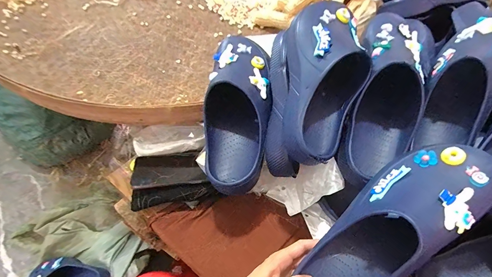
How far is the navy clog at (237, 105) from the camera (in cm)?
42.8
